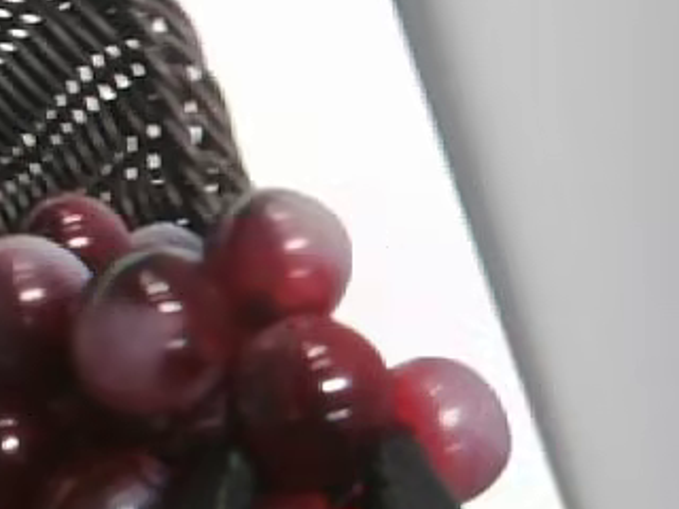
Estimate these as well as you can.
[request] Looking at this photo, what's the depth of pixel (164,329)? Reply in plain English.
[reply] The camera sees pixel (164,329) at a depth of 0.125 meters.
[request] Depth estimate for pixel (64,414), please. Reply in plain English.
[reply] The estimated depth of pixel (64,414) from the camera is 0.144 meters.
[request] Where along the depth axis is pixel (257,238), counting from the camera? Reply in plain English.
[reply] The range from the camera to pixel (257,238) is 0.135 meters.
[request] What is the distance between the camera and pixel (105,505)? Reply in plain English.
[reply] The camera is separated from pixel (105,505) by 0.127 meters.
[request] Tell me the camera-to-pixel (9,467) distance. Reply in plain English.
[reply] In this image, the depth of pixel (9,467) is roughly 0.138 meters.
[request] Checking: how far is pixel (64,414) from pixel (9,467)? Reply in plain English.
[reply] From pixel (64,414) to pixel (9,467) it is 0.010 meters.
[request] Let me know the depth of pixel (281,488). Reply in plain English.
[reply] The depth of pixel (281,488) is 0.122 meters.
